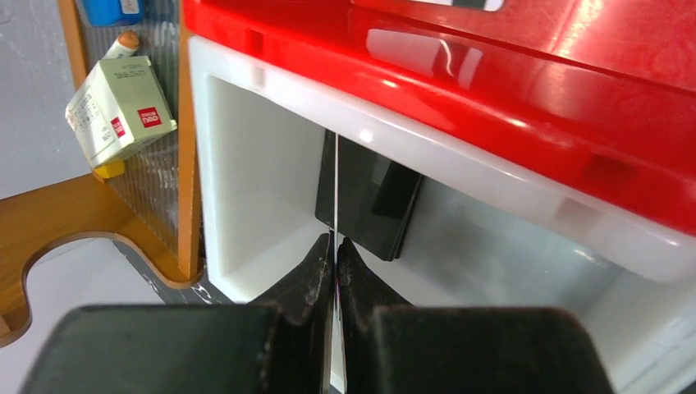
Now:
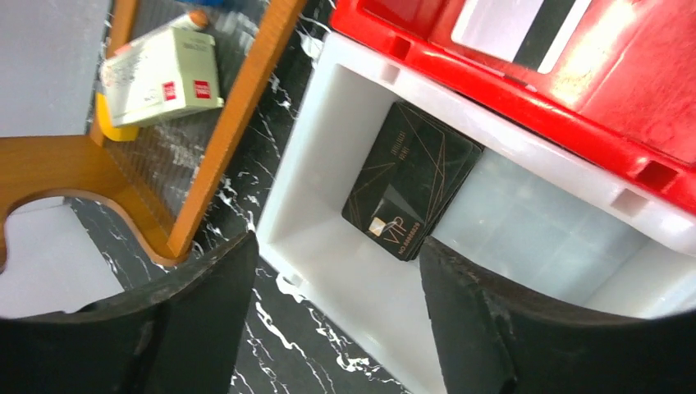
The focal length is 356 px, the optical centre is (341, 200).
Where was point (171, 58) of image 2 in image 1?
[108, 93]
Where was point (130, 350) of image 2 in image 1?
on the gripper
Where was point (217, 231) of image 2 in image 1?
hidden
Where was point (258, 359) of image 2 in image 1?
hidden
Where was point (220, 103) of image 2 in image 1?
[174, 125]
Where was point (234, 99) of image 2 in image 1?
[182, 119]
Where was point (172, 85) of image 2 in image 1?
[118, 121]
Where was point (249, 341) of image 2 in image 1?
hidden
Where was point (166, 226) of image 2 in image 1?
[174, 249]
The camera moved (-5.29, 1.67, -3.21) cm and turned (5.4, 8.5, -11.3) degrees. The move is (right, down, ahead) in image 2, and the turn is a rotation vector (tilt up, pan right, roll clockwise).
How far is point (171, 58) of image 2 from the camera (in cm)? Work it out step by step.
In image 1: (108, 93)
Lens distortion: small
With the camera's turn undone = (108, 93) rotated by (-5.4, -8.5, 11.3) degrees = (59, 67)
Parallax in x = 59 - 171 = -112 px
Pixels from centre = 59 - 341 = -282 px
Depth = (focal length * move right - pixels from centre * move ahead) / parallax = (356 * (-5.29) - (-282) * (-3.21)) / (-112) = (-1883.24 - 905.22) / (-112) = -2788.46 / (-112) = 24.9 cm
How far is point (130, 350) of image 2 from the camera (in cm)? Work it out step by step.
In image 1: it moves with the camera, so can't triangulate
Estimated depth ~ 6.2 cm
